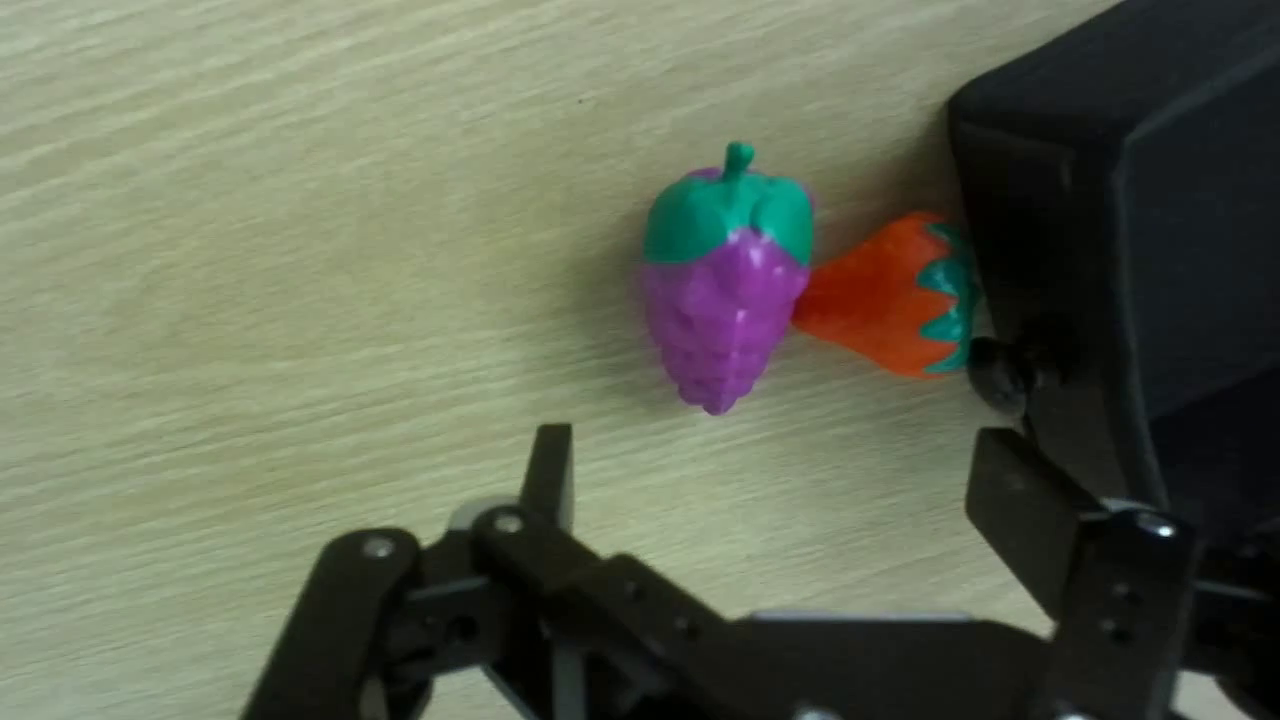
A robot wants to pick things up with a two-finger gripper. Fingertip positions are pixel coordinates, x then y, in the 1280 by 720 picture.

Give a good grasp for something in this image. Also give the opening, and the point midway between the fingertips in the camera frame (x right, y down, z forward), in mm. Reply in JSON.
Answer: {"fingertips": [[657, 405], [765, 111]], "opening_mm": 89, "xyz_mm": [19, -26, 205]}

